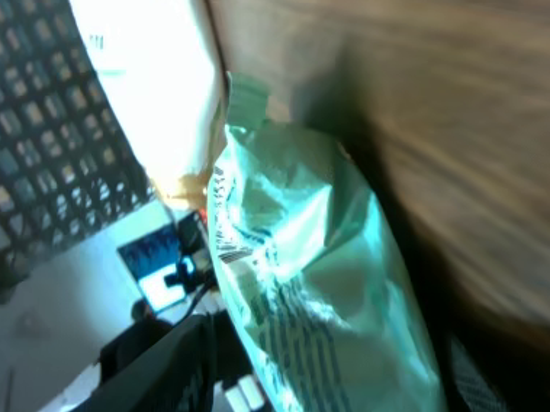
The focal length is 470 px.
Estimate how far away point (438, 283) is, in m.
0.09
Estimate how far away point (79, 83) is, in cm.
51.4
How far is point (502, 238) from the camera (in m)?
0.07
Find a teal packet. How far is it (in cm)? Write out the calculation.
Position in the image: (308, 260)
Opposite edges: (223, 291), (392, 235)
Size in pixels = sqrt((392 - 223)^2 + (291 - 235)^2) = 178 px
Actual size ≈ 3.4 cm
Distance from the camera = focal length * actual size / size in pixels = 470 * 3.4 / 178 = 9.0 cm
